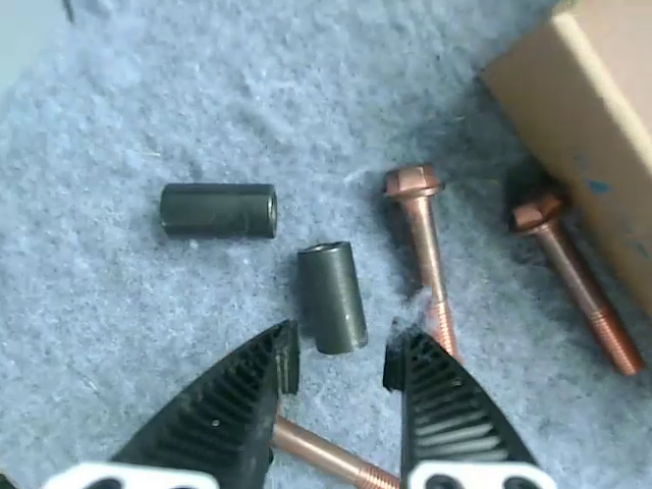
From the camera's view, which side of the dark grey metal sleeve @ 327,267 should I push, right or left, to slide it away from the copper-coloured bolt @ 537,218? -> Right
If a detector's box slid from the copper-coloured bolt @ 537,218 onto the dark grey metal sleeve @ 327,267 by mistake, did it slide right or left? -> Left
